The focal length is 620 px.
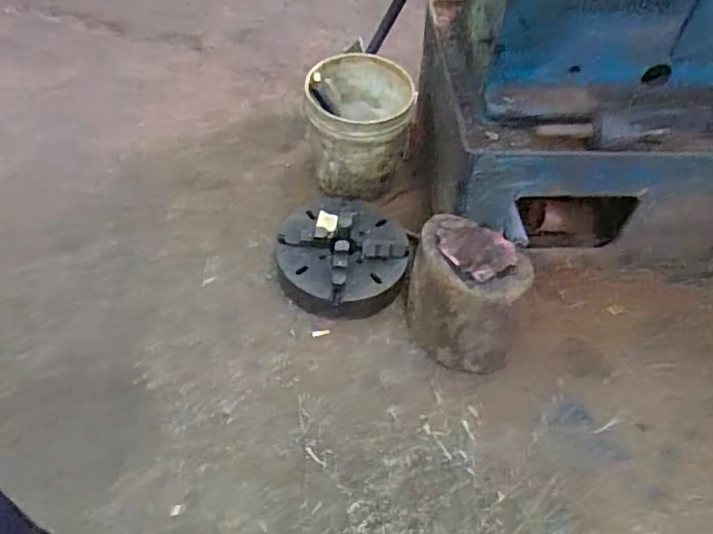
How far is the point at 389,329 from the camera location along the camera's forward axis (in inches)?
58.85

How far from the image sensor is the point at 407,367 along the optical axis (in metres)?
1.466

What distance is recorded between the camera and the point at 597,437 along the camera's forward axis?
1392 millimetres

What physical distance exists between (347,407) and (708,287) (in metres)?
1.030

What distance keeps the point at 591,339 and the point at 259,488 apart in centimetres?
87.1

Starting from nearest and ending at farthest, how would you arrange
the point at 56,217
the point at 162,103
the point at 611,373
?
the point at 611,373, the point at 56,217, the point at 162,103

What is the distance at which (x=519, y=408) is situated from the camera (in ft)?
4.546

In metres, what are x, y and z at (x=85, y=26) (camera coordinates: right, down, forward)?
(-0.952, -0.844, 2.140)

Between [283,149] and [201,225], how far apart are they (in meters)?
0.374

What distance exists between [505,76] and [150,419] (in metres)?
1.102

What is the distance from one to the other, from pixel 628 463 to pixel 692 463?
0.471 feet

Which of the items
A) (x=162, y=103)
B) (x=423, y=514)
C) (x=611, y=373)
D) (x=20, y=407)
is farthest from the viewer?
(x=162, y=103)

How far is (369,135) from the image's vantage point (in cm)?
156.9

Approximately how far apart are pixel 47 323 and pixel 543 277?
125.2cm

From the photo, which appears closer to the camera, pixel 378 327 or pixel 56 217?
pixel 378 327

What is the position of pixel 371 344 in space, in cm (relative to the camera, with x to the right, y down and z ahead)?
(3.5, 18.6, 149.4)

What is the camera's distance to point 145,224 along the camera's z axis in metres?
1.669

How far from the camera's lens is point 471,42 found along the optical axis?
1451mm

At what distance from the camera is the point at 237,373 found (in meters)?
1.434

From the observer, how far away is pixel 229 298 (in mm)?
1547

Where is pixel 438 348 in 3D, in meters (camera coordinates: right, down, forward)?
(0.191, 0.191, 1.460)

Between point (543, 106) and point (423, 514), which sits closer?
point (423, 514)

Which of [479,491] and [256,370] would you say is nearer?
[479,491]
